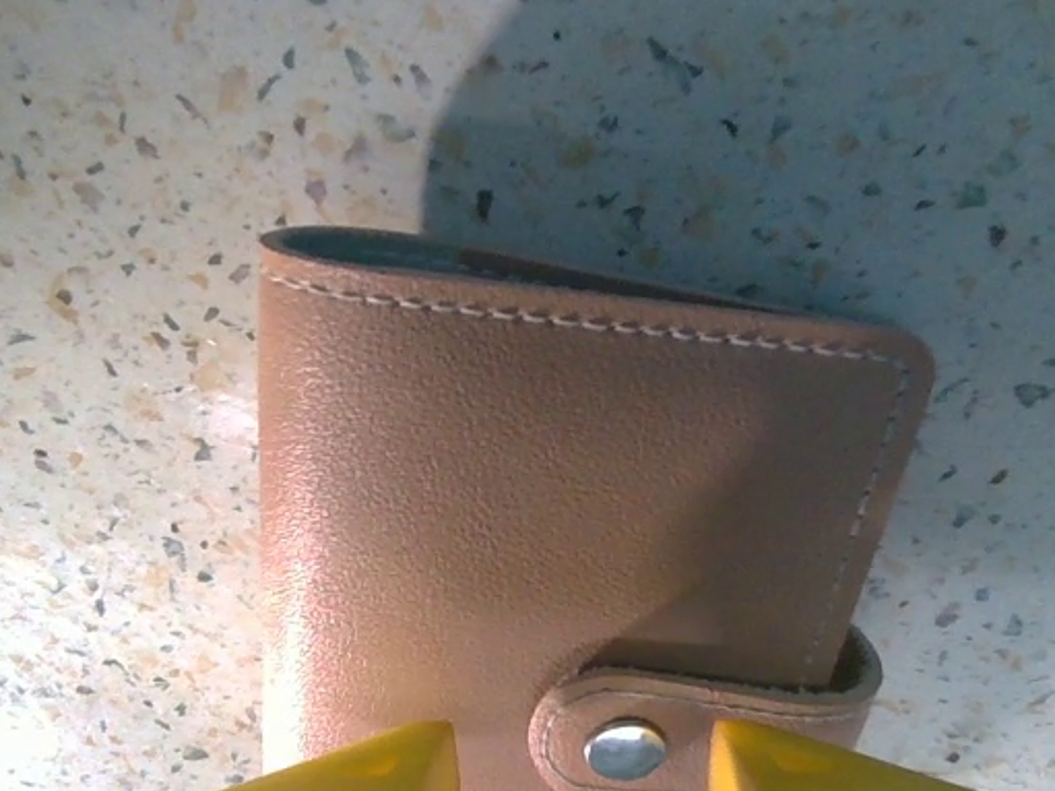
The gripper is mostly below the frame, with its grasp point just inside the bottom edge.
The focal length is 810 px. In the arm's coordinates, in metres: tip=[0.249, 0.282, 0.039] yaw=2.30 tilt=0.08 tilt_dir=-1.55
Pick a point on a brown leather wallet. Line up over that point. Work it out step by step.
Brown leather wallet: at (568, 496)
Spot straight below the gripper: (585, 733)
Offset right in the image: about -0.002 m
Offset up in the image: about 0.031 m
Image right, in the arm's axes = (cos(yaw), sin(yaw)) = (cos(2.30), sin(2.30)) = (-0.666, 0.746)
Image up, in the arm's axes = (-sin(yaw), cos(yaw)) = (-0.746, -0.666)
Move = offset right * image right + offset up * image up = -0.002 * (-0.666, 0.746) + 0.031 * (-0.746, -0.666) = (-0.022, -0.022) m
New position = tip + move = (0.249, 0.282) + (-0.022, -0.022) = (0.227, 0.260) m
Distance to move = sqrt((-0.022)^2 + (-0.022)^2) = 0.031 m
Lined up to begin with (within 0.02 m)? 0.031 >= 0.02, so no
